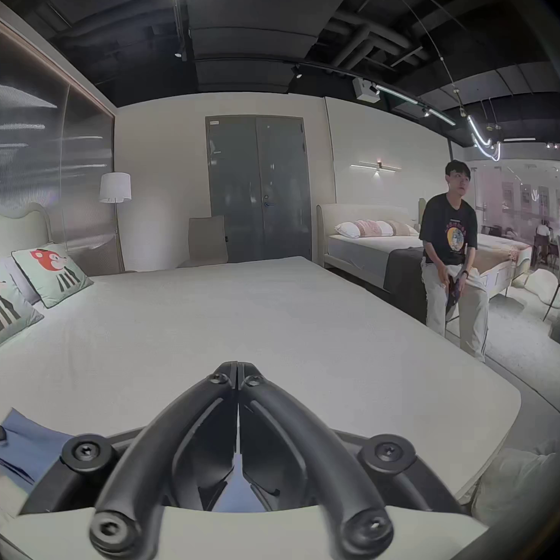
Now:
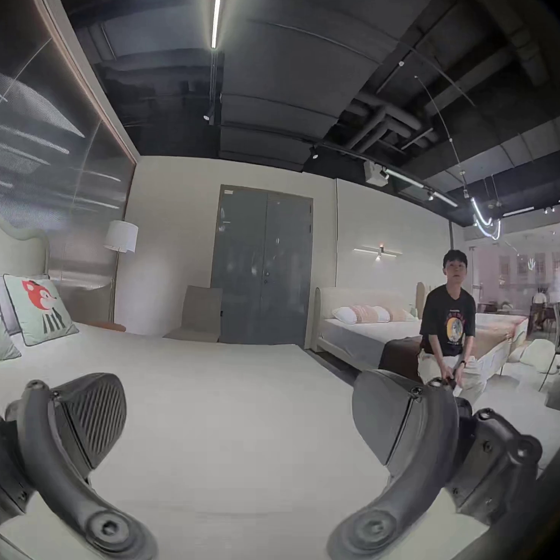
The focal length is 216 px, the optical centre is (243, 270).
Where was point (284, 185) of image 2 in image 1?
[271, 108]
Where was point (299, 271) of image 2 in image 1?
[298, 191]
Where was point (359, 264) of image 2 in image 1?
[357, 180]
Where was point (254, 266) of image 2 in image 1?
[253, 196]
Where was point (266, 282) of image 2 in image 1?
[267, 205]
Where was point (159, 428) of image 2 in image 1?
[182, 336]
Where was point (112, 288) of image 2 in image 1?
[116, 240]
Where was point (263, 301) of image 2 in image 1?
[266, 225]
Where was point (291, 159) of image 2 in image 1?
[275, 81]
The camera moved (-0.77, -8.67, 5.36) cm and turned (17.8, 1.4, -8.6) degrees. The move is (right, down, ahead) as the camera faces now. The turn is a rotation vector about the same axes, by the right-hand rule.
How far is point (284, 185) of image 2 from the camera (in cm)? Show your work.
Match in image 1: (271, 108)
Lens distortion: too large to triangulate
Depth by eye ≈ 313.3 cm
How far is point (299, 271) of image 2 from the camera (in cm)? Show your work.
Match in image 1: (298, 191)
Lens distortion: small
Without the rotation = (298, 191) rotated by (-17.8, -1.4, 8.6) degrees = (295, 269)
Shift in x = 295 − 299 = -4 px, too small to triangulate
Depth by eye ≈ 309.5 cm
